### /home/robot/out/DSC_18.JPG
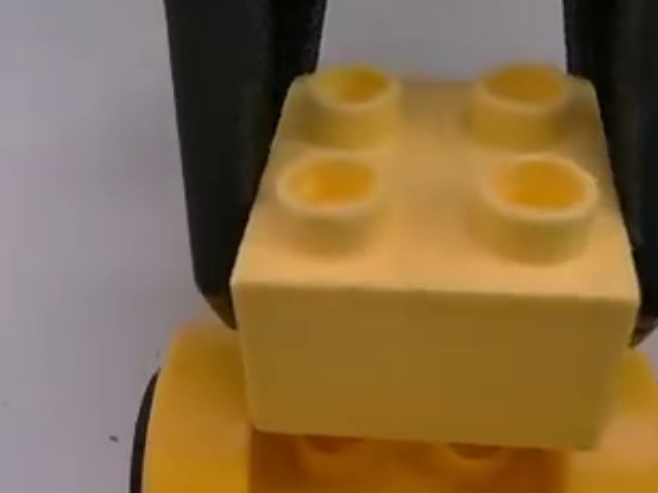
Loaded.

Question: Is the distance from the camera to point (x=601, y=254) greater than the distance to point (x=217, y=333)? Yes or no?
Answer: No.

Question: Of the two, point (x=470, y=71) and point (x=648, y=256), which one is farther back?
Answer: point (x=470, y=71)

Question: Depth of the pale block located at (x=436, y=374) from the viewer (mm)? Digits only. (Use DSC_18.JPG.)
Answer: 73

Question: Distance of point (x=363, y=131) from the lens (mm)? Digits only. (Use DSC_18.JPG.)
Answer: 83

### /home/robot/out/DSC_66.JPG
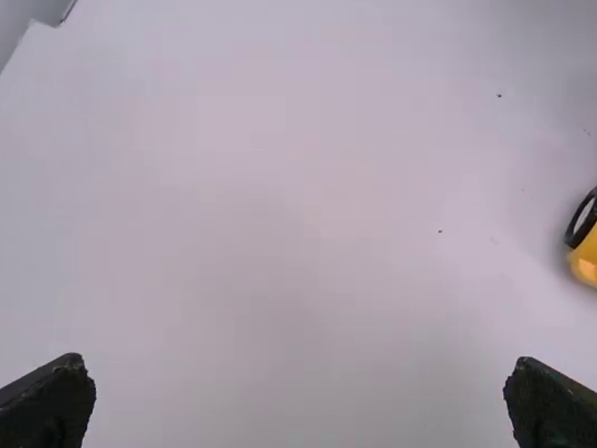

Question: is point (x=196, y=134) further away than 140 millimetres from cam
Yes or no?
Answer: Yes.

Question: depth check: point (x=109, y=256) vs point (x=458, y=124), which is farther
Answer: point (x=109, y=256)

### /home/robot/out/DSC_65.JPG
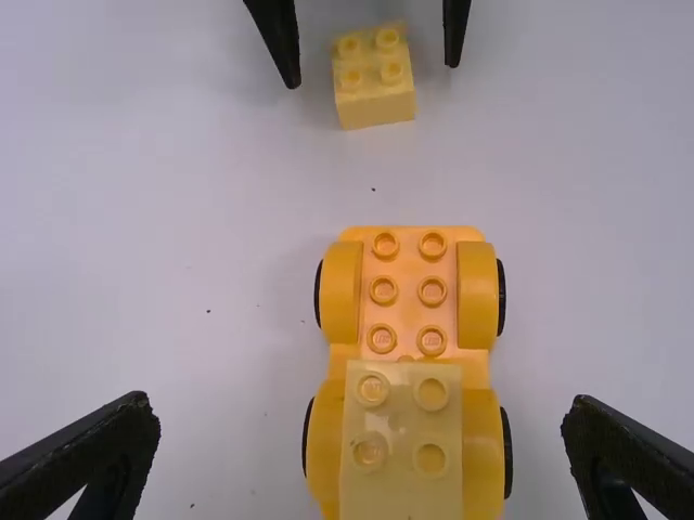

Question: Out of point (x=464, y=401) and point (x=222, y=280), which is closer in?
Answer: point (x=464, y=401)

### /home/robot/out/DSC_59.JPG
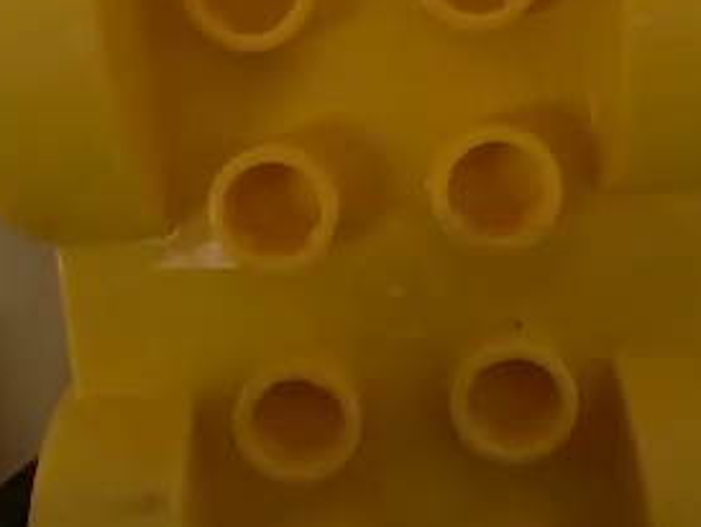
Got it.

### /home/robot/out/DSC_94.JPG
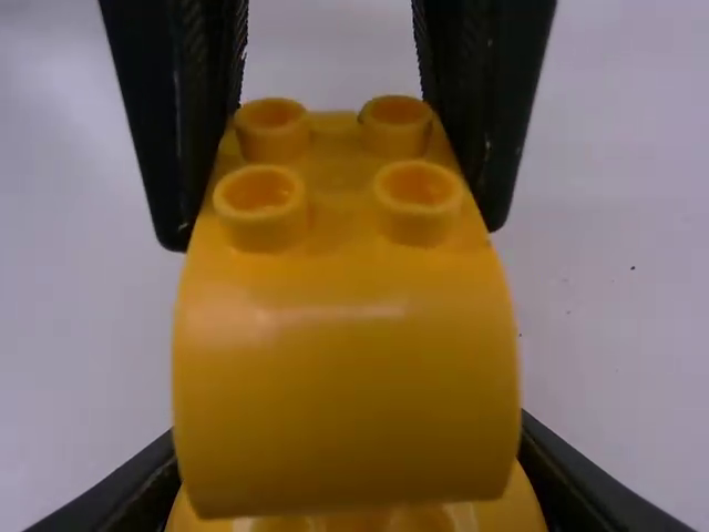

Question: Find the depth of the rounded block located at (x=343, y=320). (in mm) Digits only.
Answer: 44

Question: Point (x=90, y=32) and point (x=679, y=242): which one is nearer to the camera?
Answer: point (x=679, y=242)

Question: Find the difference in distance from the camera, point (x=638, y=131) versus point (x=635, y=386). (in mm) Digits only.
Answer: 71

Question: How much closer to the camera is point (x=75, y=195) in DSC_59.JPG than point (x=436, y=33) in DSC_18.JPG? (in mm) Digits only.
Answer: 148

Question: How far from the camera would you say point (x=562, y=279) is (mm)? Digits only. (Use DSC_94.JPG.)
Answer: 134

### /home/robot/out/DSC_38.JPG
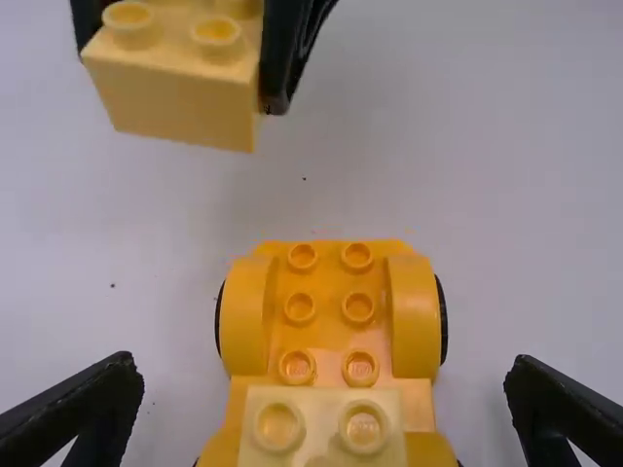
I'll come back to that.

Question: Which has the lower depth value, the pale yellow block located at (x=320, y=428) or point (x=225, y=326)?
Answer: pale yellow block located at (x=320, y=428)

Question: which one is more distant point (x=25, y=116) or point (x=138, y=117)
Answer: point (x=25, y=116)

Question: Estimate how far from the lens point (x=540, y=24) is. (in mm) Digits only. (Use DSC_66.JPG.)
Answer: 207

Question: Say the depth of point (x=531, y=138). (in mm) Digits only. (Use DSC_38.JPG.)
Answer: 167

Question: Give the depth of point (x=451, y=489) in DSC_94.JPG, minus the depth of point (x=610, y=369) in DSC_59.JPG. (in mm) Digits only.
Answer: -22

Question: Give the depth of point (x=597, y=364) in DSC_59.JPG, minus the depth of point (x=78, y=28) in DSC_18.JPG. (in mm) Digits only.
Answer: -148

